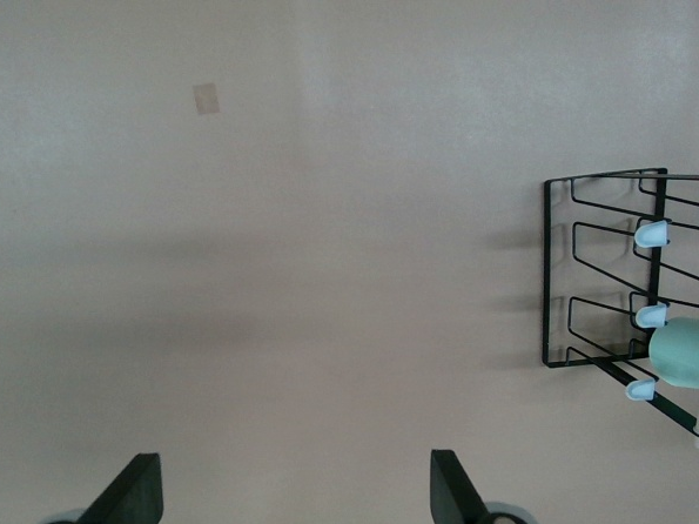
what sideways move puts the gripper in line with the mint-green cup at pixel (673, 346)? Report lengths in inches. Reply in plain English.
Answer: Seen from the wrist camera, the mint-green cup at pixel (673, 346) is offset from the fingertips by 12.4in to the right.
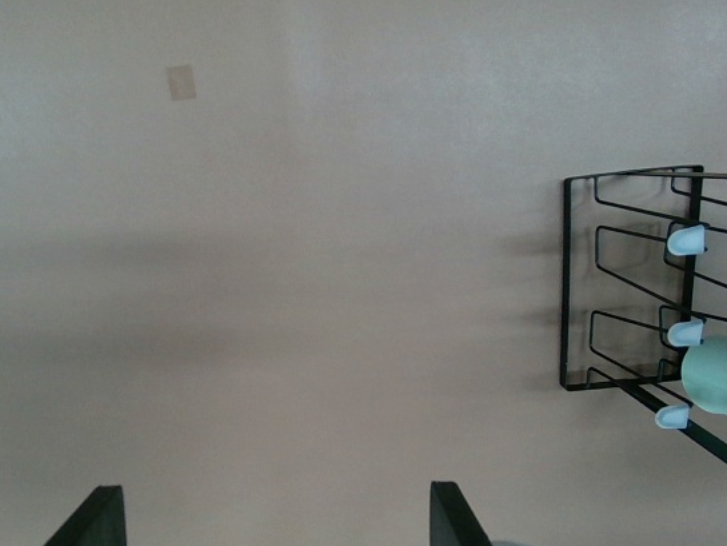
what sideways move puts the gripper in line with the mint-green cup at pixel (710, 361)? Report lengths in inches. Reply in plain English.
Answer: Seen from the wrist camera, the mint-green cup at pixel (710, 361) is offset from the fingertips by 12.6in to the right.
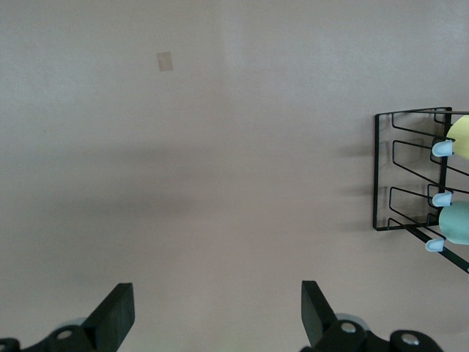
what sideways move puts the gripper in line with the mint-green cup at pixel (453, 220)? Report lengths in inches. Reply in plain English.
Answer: Seen from the wrist camera, the mint-green cup at pixel (453, 220) is offset from the fingertips by 12.5in to the right.
